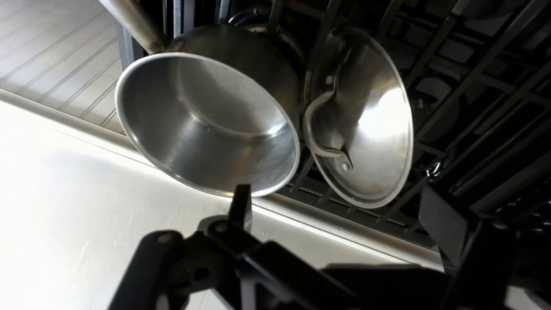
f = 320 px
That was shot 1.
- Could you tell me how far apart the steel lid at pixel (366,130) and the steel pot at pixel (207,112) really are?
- Approx. 21.8 centimeters.
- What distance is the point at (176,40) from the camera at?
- Approx. 27.9 centimeters.
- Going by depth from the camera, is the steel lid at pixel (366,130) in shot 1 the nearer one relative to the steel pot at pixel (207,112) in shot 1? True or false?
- True.
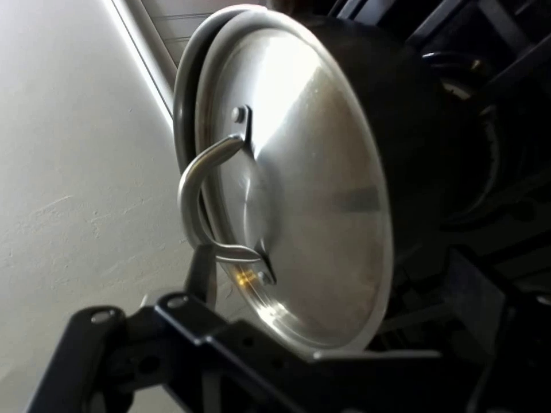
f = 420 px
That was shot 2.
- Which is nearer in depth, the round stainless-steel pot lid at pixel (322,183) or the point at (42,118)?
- The round stainless-steel pot lid at pixel (322,183).
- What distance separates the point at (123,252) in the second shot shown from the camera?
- Approx. 46.9 centimeters.
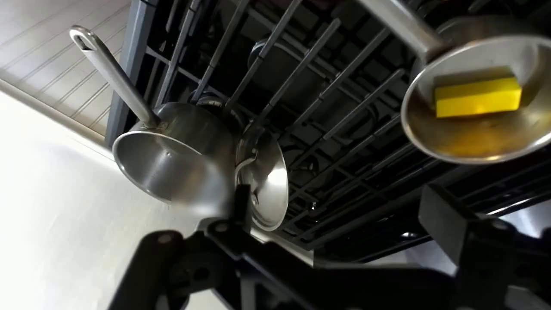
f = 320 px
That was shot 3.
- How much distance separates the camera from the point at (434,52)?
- Approx. 28.3 centimeters.
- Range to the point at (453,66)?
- Approx. 35.8 centimeters.
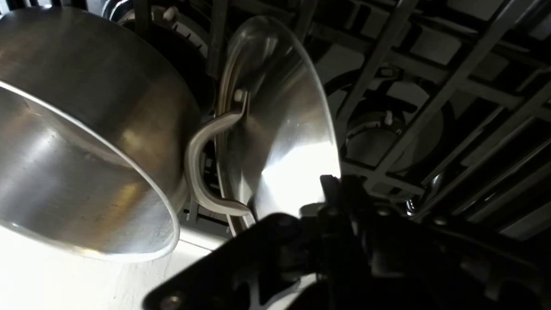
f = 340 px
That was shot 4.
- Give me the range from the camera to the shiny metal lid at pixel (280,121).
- Approx. 20.2 centimeters.
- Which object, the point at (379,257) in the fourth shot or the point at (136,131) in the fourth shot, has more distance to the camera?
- The point at (136,131) in the fourth shot.
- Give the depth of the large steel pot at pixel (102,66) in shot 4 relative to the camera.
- Approx. 19.3 centimeters.
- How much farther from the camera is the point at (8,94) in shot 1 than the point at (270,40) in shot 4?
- 39.3 centimeters.
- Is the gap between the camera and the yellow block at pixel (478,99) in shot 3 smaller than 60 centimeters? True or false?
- True.
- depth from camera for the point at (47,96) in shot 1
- Approx. 62.5 centimeters.
